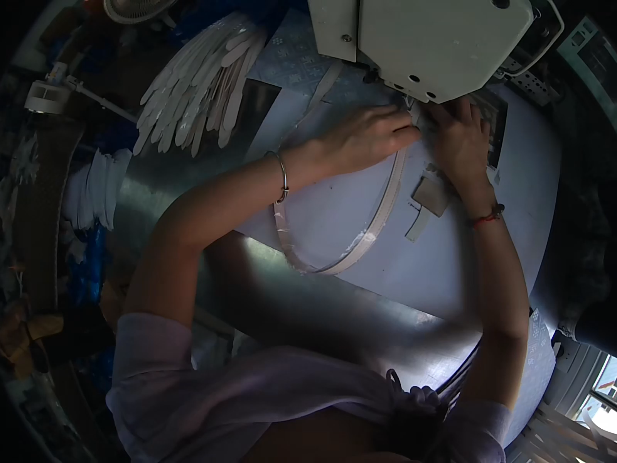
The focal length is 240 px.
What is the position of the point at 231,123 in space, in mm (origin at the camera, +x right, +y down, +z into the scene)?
(-121, -163, 323)

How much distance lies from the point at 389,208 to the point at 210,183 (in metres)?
0.199

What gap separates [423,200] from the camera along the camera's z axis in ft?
0.951

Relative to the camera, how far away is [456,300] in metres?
0.288

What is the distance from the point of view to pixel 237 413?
15.8cm

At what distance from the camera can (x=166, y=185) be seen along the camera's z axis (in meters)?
0.352

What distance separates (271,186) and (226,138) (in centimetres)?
14.1

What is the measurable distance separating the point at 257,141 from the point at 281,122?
4.5cm

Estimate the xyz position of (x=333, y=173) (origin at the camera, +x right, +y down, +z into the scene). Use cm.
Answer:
(2.9, -6.9, 27.7)

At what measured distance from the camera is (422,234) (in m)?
0.289

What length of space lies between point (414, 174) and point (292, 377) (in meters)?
0.291

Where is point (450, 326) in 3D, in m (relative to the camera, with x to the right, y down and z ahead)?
(0.215, 0.149, 0.296)

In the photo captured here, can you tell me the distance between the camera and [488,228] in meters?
0.224

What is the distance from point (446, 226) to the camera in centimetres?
28.6

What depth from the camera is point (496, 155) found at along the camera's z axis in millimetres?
263

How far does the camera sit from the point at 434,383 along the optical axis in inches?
11.37

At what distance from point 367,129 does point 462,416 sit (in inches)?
13.55

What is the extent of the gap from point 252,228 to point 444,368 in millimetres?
366
